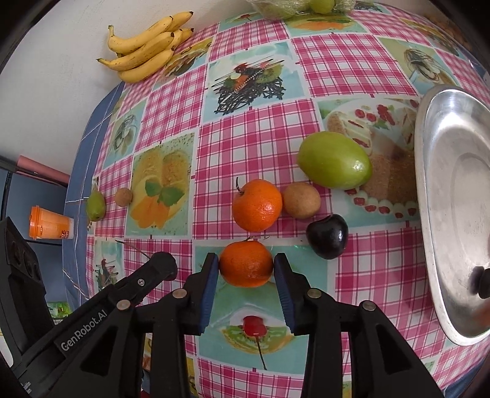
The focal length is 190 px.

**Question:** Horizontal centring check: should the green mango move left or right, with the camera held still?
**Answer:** left

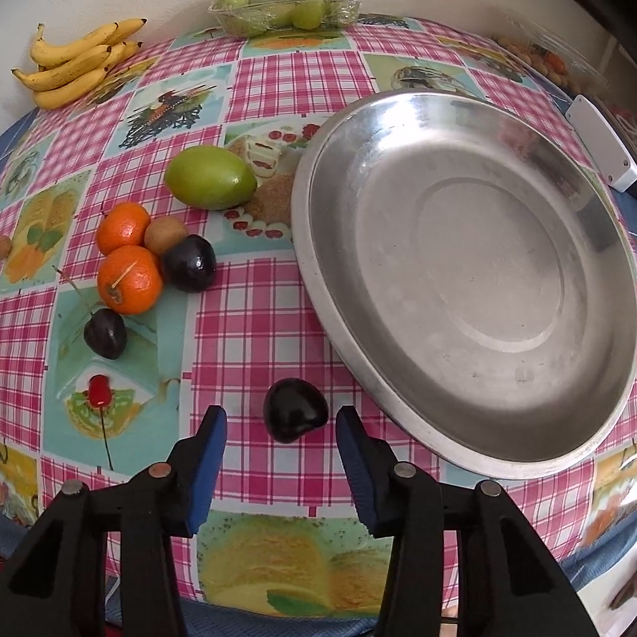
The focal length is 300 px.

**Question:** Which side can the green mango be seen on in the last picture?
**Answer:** left

